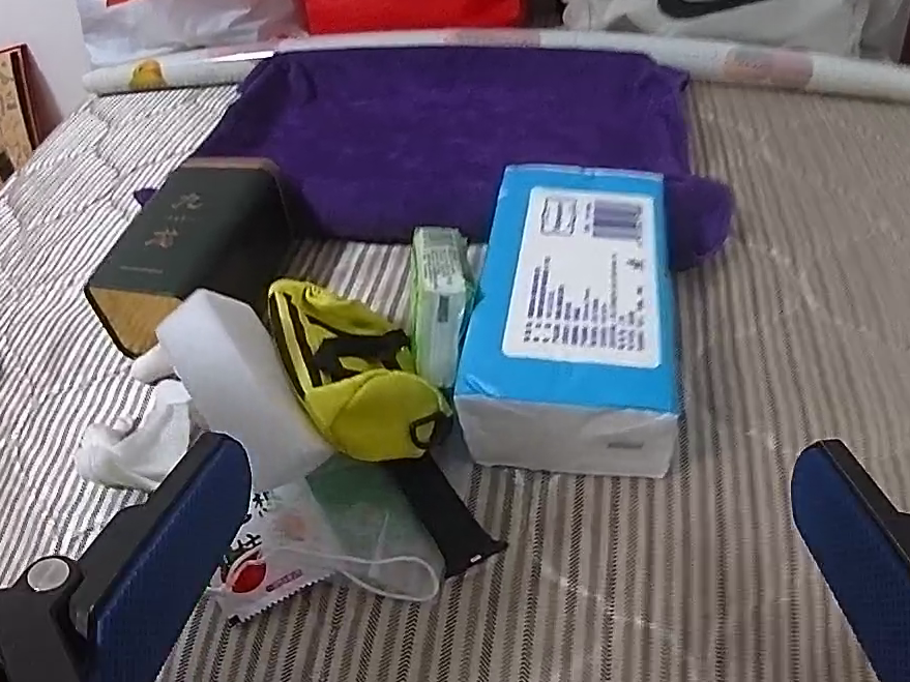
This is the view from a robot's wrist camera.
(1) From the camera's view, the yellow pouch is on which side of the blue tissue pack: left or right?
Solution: left
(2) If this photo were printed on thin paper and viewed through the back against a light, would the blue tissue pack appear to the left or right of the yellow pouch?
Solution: left
